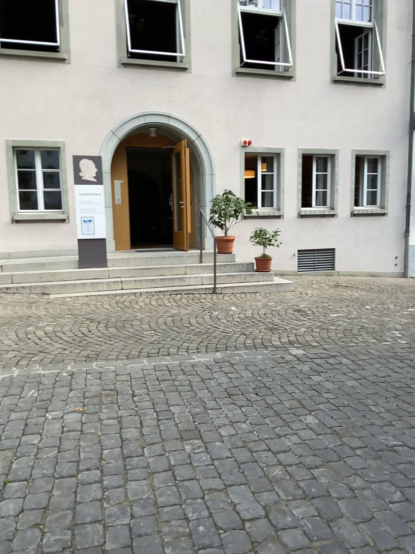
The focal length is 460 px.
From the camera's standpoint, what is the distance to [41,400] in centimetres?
347

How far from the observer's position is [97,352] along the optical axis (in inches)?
186

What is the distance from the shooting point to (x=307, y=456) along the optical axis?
2.67 meters

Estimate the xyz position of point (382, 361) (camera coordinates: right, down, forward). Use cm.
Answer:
(176, 87, 463)

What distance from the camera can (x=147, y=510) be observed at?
7.06 ft

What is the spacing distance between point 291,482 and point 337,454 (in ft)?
1.45

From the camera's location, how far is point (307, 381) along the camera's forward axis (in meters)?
4.03

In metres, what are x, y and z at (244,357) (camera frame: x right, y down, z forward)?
(0.37, 0.84, 4.74)

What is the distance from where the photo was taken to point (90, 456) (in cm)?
263

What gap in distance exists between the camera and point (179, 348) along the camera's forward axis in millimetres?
4984

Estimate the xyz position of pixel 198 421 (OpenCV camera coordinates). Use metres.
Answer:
(-0.06, 1.00, 3.13)

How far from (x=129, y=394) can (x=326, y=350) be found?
235 centimetres

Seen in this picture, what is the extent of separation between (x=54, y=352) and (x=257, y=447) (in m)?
2.67

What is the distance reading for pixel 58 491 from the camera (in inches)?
90.7

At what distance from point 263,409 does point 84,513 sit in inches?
62.4

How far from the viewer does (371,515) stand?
7.06 feet

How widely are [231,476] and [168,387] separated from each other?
1.43 meters
